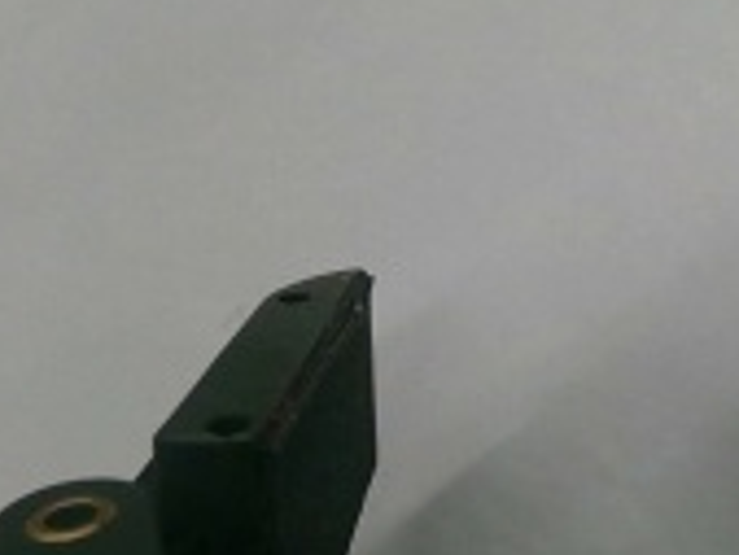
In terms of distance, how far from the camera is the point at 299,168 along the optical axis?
15.1cm

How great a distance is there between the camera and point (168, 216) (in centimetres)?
15.1

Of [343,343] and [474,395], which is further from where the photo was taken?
[474,395]

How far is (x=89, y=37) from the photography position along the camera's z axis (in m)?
0.182

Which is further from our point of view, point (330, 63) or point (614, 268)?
point (330, 63)

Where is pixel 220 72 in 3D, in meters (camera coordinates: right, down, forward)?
(-0.025, -0.035, 0.169)

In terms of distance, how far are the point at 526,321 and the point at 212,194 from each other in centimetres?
5.5

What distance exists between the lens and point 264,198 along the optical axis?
149 mm

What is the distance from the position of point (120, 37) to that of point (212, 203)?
4.8 cm

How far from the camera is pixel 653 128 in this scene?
14.1cm

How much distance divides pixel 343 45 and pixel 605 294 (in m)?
0.069

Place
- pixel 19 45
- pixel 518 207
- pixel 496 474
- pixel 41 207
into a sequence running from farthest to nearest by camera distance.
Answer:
pixel 19 45
pixel 41 207
pixel 518 207
pixel 496 474

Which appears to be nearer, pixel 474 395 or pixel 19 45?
pixel 474 395

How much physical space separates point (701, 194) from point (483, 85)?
0.136 feet

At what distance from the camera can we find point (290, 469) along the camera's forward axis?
7.0 centimetres

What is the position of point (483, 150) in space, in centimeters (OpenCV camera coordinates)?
(1.8, -2.0, 14.5)

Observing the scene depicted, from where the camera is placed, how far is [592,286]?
0.127 meters

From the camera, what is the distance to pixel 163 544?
0.070 metres

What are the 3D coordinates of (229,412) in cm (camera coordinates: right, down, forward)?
(-1.0, 1.0, 7.2)

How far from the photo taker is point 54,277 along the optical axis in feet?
0.488

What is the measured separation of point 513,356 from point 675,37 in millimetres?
65

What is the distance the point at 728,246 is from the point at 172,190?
0.085 m

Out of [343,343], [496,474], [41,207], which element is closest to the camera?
[343,343]
